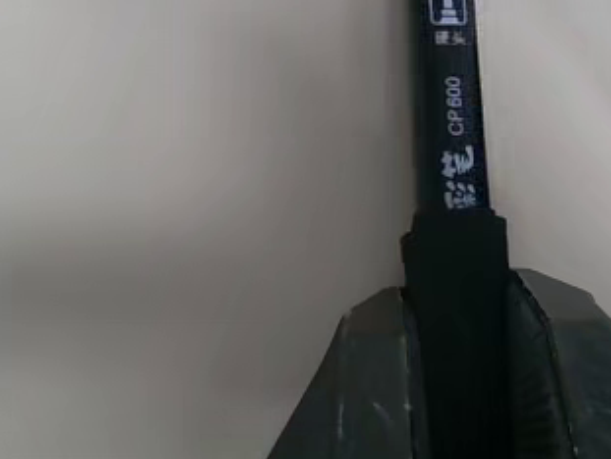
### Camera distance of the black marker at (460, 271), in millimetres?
93 millimetres

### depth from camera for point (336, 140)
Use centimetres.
10.1 centimetres

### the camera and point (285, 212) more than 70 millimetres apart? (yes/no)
Yes

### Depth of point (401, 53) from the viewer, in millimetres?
105 millimetres

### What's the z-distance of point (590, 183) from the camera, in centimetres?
10.6 centimetres

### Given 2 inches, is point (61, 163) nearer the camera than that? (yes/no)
No

